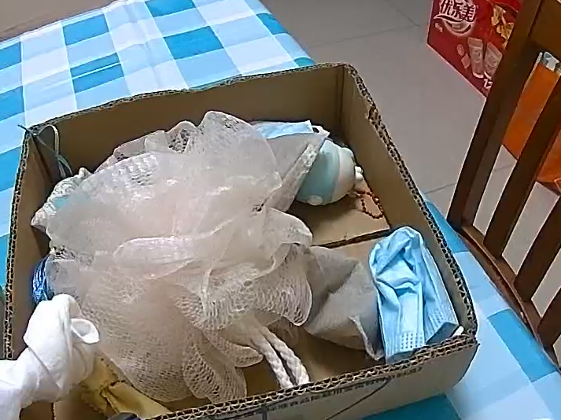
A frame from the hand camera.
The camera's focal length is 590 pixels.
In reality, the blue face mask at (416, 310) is 0.038 m wide.
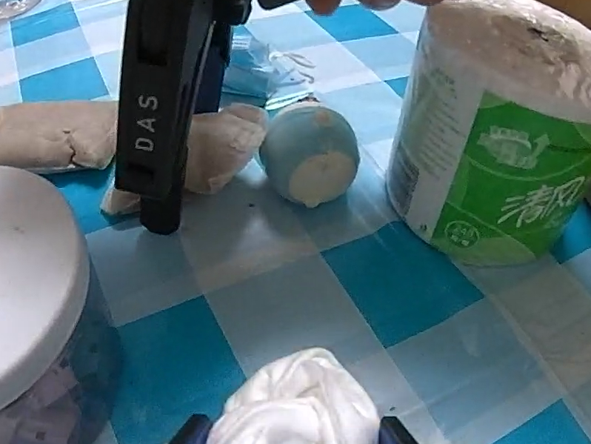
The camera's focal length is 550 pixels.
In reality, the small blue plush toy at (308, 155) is 0.043 m wide.
